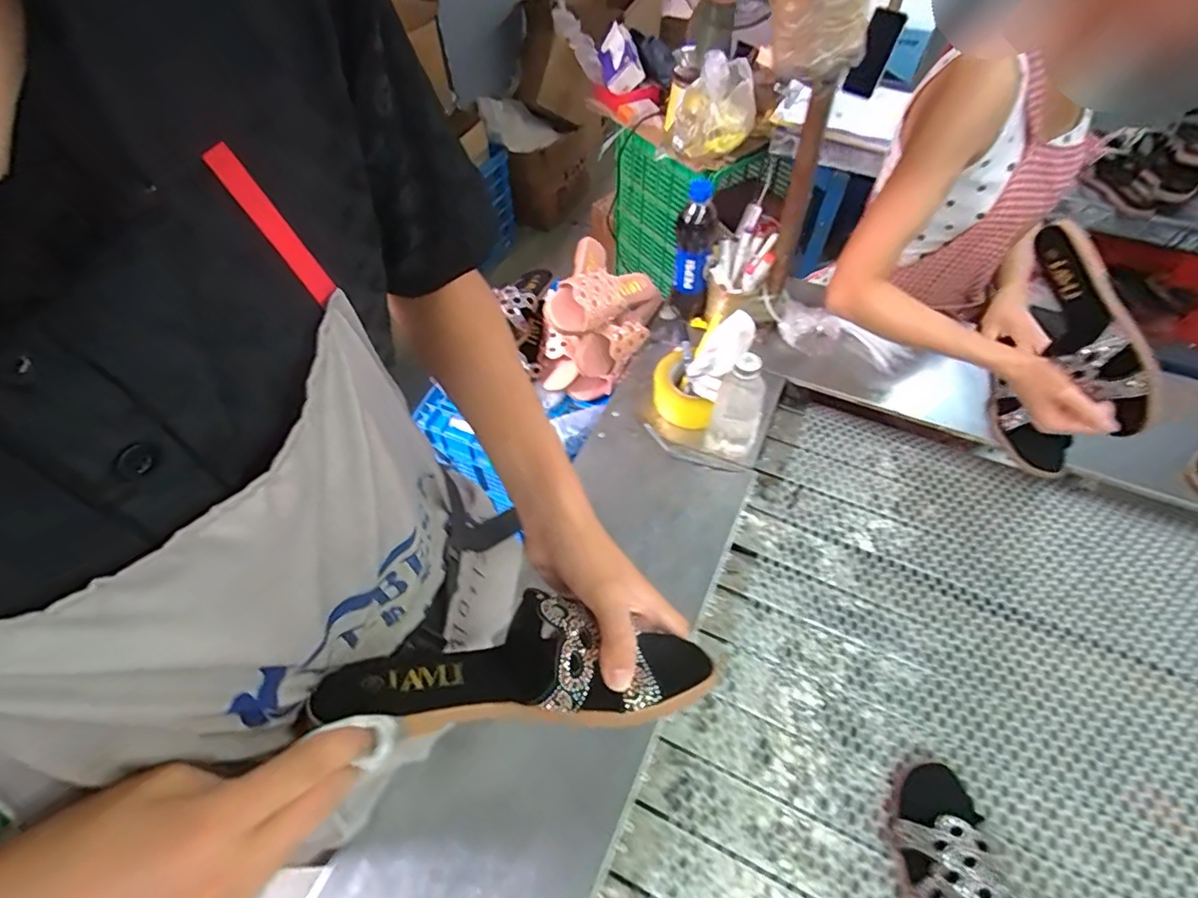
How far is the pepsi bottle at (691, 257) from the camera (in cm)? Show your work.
Endpoints: (702, 177), (686, 321)
Physical span ~ 23.3 cm
Span in pixels = sqrt((702 - 686)**2 + (321 - 177)**2) = 145 px
Focal length ~ 550 px
Distance from the camera = focal length * physical span / span in pixels = 550 * 23.3 / 145 = 88.4 cm
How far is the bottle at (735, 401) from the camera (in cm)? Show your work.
Endpoints: (755, 353), (725, 457)
Physical span ~ 14.4 cm
Span in pixels = sqrt((755 - 725)**2 + (457 - 353)**2) = 108 px
Distance from the camera = focal length * physical span / span in pixels = 550 * 14.4 / 108 = 73.3 cm
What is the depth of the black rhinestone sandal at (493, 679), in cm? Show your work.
Endpoints: (315, 689), (714, 673)
Physical span ~ 26.3 cm
Span in pixels = sqrt((714 - 315)**2 + (689 - 673)**2) = 399 px
Distance from the camera = focal length * physical span / span in pixels = 550 * 26.3 / 399 = 36.3 cm
